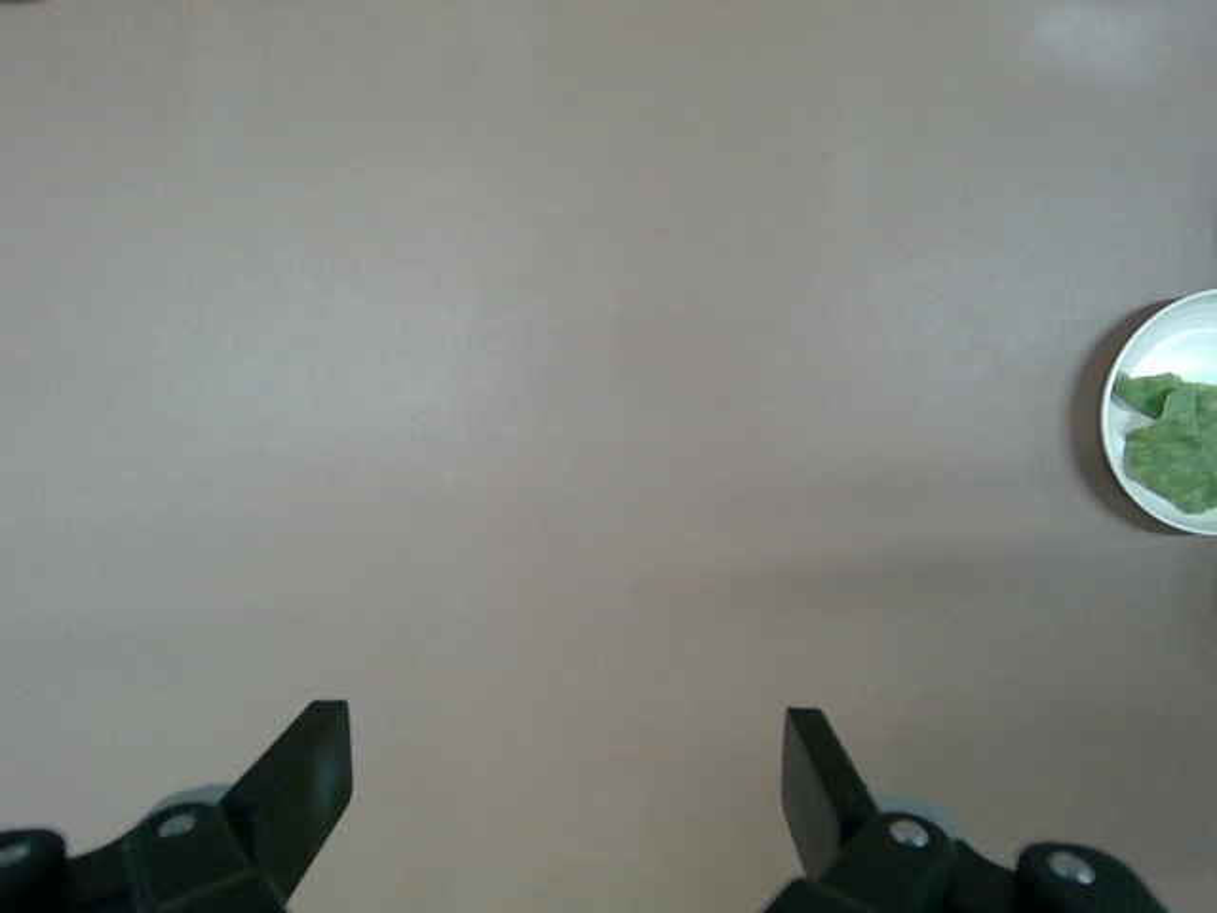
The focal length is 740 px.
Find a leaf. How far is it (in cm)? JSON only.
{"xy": [1168, 455], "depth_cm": 59.9}
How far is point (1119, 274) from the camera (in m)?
0.604
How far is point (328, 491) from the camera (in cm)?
62.4
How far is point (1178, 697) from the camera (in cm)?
62.9
